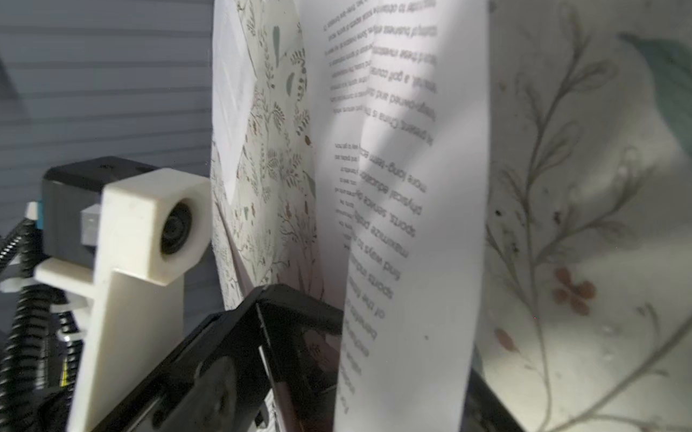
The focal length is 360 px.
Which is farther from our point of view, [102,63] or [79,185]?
[102,63]

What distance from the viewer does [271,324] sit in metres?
0.19

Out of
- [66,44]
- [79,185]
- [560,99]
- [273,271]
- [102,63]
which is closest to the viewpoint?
[560,99]

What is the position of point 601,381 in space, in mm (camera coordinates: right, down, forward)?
(67, 40, 101)

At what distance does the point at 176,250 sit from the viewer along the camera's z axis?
0.14m

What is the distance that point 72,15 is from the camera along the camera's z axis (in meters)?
0.44

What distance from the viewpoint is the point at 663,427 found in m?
0.09

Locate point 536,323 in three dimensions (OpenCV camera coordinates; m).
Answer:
(0.058, 0.030, 0.115)

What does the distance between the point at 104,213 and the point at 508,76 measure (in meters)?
0.13

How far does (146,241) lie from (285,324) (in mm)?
91

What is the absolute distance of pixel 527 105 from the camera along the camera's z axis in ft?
0.33

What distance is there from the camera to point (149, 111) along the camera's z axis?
626 millimetres

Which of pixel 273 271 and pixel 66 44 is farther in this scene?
pixel 66 44

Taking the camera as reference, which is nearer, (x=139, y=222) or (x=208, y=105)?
(x=139, y=222)

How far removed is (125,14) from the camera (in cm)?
46.2

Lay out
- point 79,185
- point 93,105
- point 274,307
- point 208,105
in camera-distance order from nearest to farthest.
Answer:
point 79,185
point 274,307
point 93,105
point 208,105

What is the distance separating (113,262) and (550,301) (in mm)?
134

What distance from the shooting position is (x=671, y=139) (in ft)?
0.25

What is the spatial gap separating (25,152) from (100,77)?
212 mm

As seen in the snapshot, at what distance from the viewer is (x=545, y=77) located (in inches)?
3.74

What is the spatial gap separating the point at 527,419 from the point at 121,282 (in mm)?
141

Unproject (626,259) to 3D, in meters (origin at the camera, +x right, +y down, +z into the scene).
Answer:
(0.066, 0.009, 0.088)
